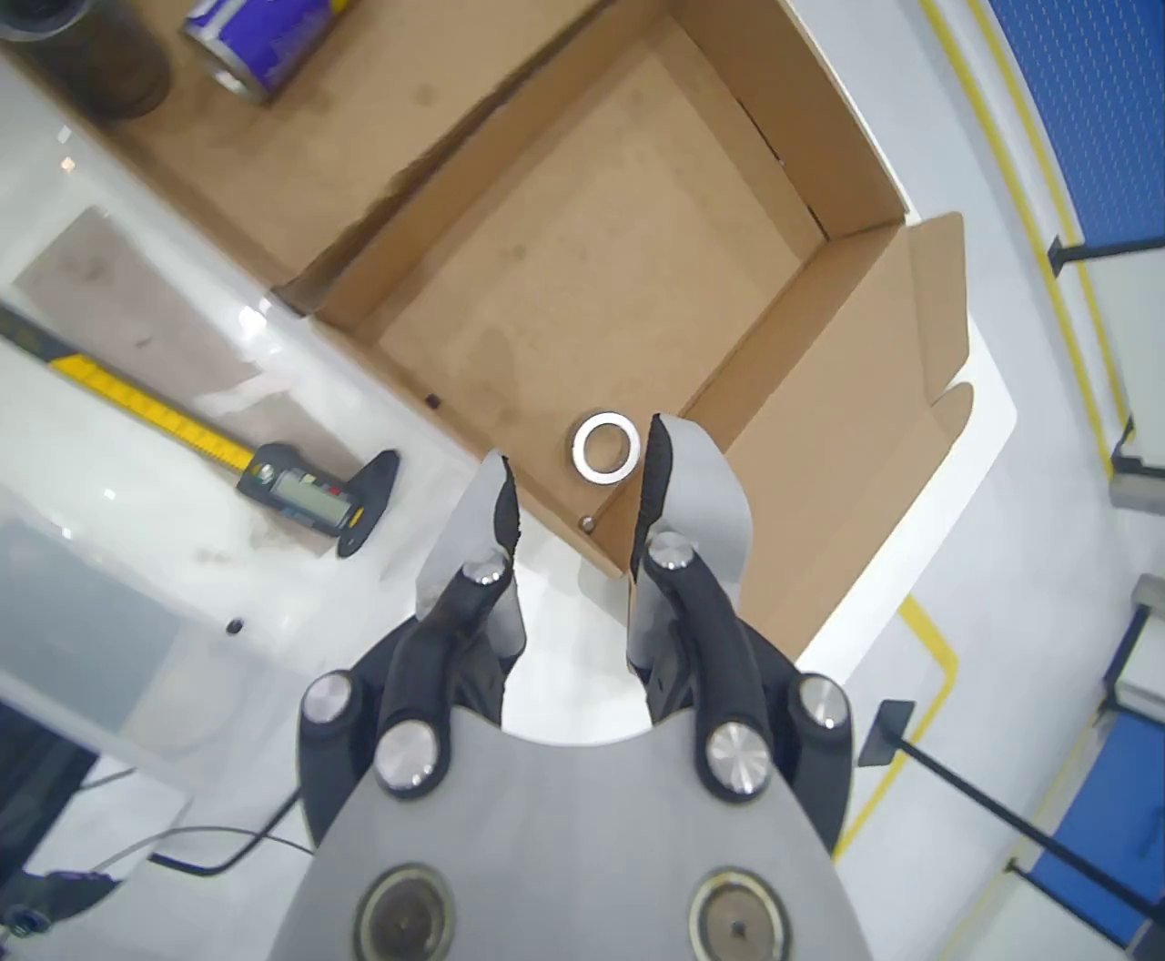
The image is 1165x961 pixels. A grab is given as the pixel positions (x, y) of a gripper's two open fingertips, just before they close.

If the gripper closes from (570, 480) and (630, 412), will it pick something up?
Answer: Yes

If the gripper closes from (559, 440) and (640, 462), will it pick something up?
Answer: Yes

